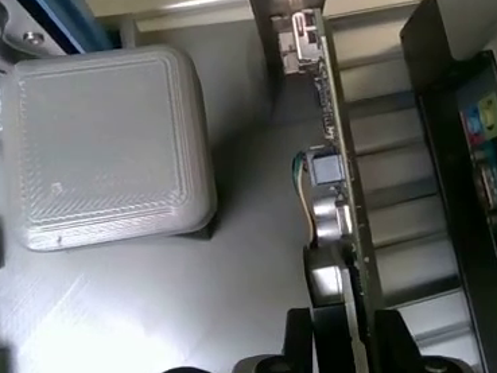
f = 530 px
Prompt: Which half of the frame is the better place to drop a tool that must not touch the gpu seen at (x=334, y=205), left or right?
A: left
B: right
Response: A

Prompt: Suppose the gpu seen at (x=334, y=205) leans over sideways onto the grey block seen at (x=107, y=143). Which side of the gpu seen at (x=334, y=205) should be propped, right or left, camera's view?
A: right
B: left
Response: B

Prompt: If you counted objects on each side of the photo's vertical midline, which side's count, left or right, would include the grey block seen at (x=107, y=143)?
A: right
B: left
Response: B

Prompt: Which of the grey block seen at (x=107, y=143) or the gpu seen at (x=334, y=205) would a ball rolled straight from the camera at constant speed take longer to hit, if aimed at each in turn?
A: the gpu
B: the grey block
Response: A

Prompt: If an editor dragged the two together until they overlapped, respecting occlusion by depth, which of the gpu seen at (x=334, y=205) or the grey block seen at (x=107, y=143) would stay fully visible?
A: the gpu
B: the grey block
Response: B

Prompt: If the photo were rotated 90 degrees clockwise, which would be further left: the gpu seen at (x=334, y=205) or the grey block seen at (x=107, y=143)?
A: the gpu
B: the grey block
Response: A

